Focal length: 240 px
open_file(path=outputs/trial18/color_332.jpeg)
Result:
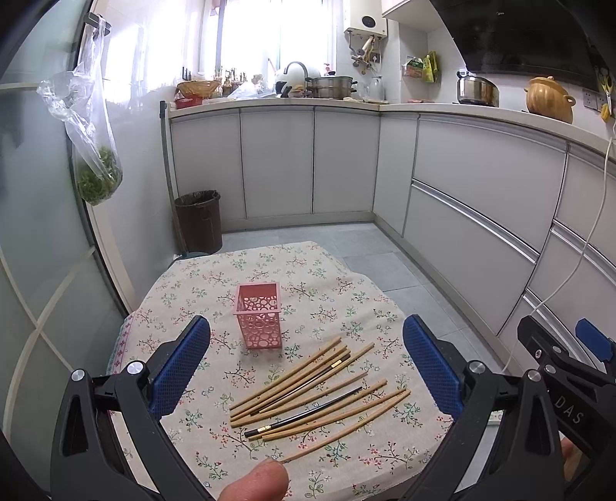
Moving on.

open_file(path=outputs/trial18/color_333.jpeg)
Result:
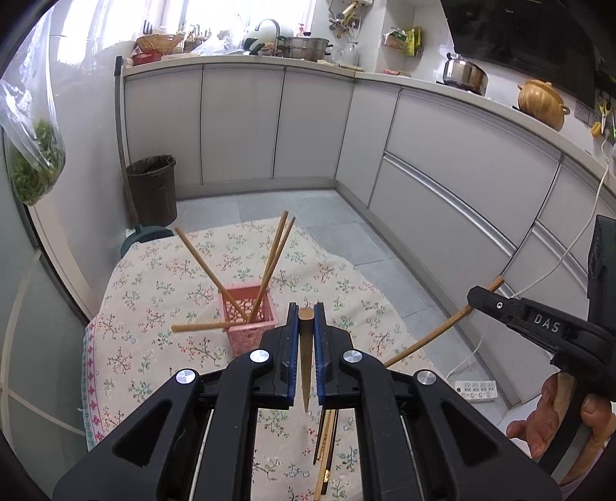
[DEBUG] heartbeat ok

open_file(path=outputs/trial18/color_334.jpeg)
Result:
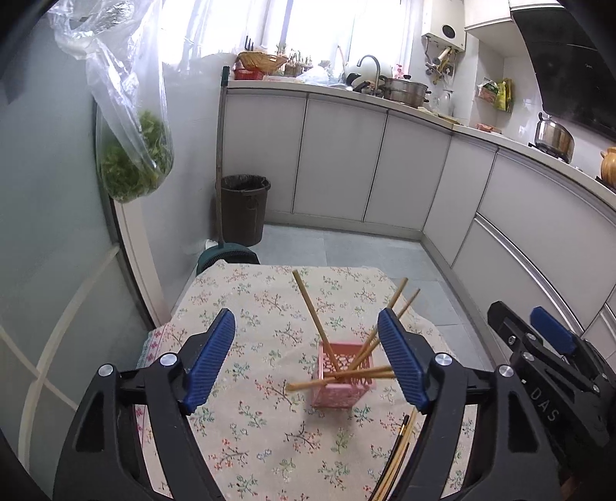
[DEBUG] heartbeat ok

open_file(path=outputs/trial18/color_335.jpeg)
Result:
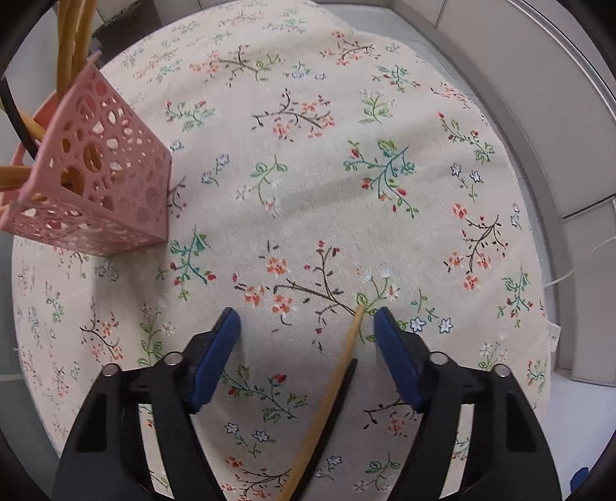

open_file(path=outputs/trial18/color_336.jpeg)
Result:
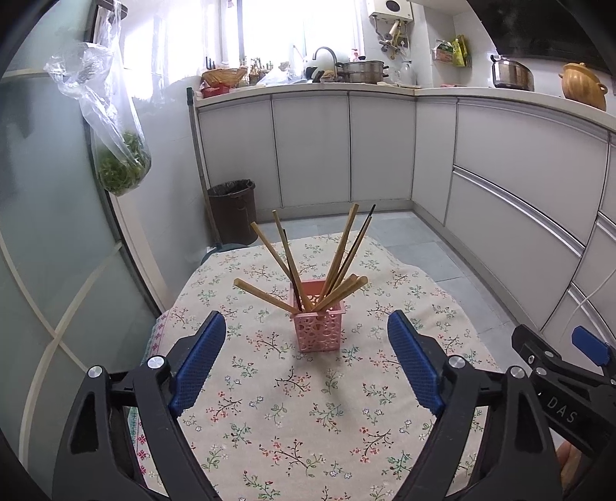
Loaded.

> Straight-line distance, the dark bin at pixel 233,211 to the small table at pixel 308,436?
It's about 993 millimeters.
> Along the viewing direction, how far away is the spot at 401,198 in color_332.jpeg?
Close to 1151 millimeters.
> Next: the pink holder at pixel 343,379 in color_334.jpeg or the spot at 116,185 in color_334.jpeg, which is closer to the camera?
The spot at 116,185 in color_334.jpeg is in front.
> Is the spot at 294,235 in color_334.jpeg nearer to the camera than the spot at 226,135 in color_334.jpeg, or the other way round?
Looks like the spot at 226,135 in color_334.jpeg.
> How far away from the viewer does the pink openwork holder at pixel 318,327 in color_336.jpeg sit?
Close to 339 millimeters.
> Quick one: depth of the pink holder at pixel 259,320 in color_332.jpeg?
Roughly 369 millimeters.
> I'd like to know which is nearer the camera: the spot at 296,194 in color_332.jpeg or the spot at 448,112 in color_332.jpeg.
The spot at 448,112 in color_332.jpeg is nearer the lens.
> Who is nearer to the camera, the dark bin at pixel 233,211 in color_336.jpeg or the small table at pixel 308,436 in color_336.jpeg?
The nearer one is the small table.
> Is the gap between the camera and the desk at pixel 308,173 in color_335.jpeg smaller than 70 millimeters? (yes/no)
no
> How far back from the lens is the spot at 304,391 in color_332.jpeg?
It's 332 millimeters away.
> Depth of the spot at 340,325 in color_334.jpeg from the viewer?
It's about 464 millimeters away.
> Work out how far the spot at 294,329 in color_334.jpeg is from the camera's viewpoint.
Its depth is about 441 millimeters.
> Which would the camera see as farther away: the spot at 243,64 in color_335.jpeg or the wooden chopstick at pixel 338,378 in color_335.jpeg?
The spot at 243,64 in color_335.jpeg is deeper.
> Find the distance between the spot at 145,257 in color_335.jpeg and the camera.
It's 127 millimeters away.
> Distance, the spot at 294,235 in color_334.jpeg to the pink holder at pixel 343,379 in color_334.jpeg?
Close to 1031 millimeters.
